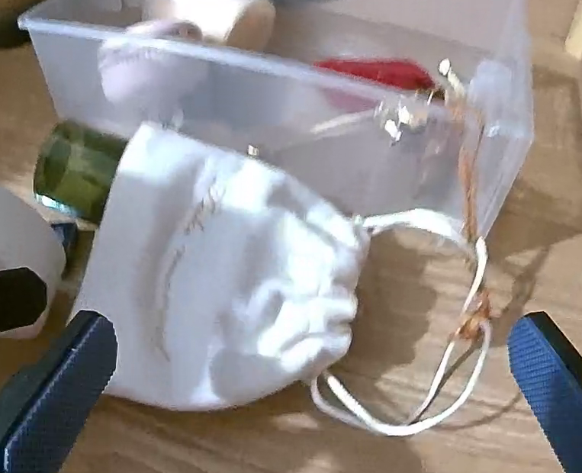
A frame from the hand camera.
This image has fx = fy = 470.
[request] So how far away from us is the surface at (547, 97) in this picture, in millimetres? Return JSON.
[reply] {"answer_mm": 299}
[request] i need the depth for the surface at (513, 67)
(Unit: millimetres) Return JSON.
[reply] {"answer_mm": 192}
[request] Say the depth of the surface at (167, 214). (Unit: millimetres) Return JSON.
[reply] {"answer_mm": 170}
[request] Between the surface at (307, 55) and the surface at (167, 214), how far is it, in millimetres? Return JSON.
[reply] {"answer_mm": 201}
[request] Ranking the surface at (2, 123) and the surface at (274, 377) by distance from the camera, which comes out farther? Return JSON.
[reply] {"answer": "surface at (2, 123)"}
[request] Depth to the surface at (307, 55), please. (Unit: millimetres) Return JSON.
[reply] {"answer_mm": 320}
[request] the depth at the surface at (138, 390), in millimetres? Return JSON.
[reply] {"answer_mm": 142}
